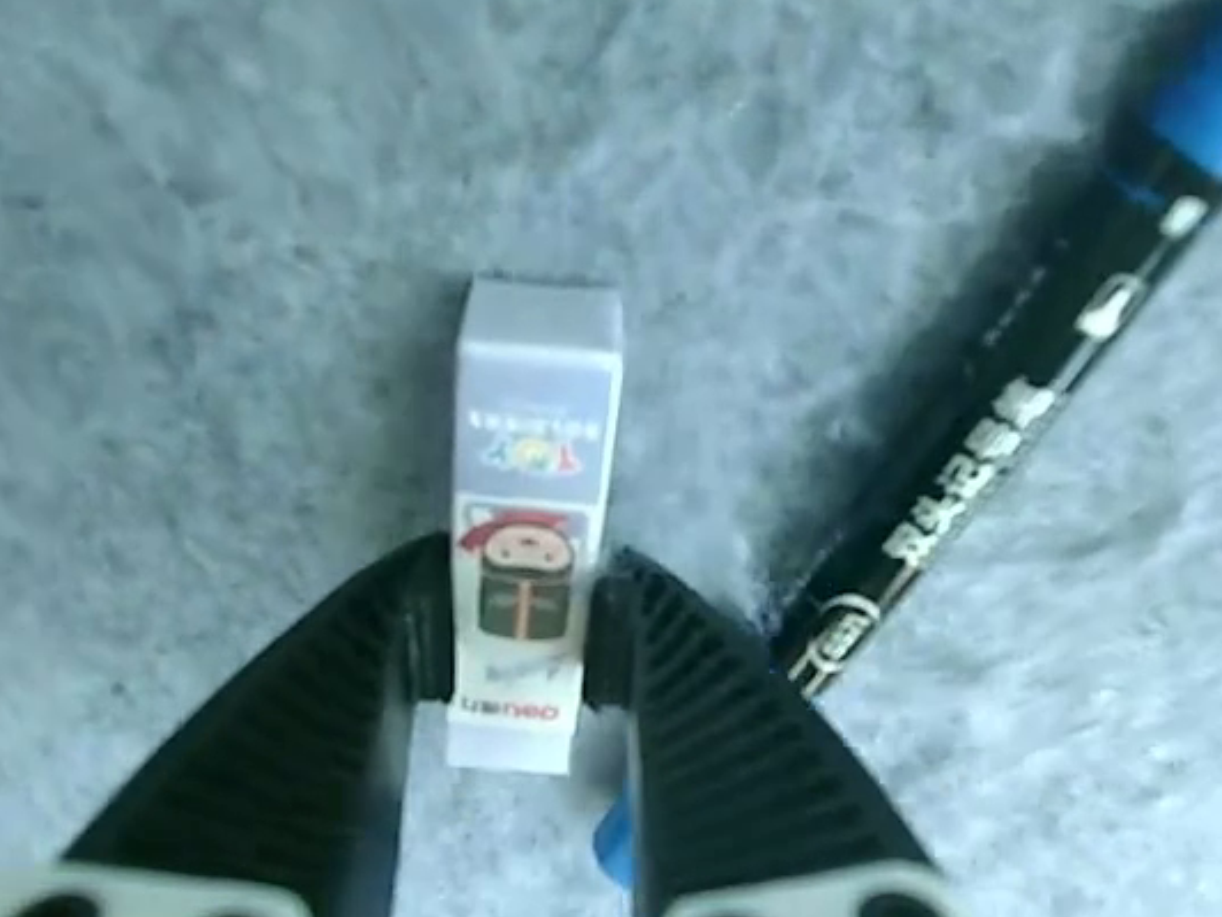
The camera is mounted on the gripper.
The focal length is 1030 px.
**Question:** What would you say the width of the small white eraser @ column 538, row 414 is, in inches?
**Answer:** 0.6 inches

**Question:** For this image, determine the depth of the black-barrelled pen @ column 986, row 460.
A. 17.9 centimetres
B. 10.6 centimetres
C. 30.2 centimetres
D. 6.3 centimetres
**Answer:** B

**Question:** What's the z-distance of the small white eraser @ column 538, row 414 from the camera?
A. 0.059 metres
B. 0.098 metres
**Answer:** B

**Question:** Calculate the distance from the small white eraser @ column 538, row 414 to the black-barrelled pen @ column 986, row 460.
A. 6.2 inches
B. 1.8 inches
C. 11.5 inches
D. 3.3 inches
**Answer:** B

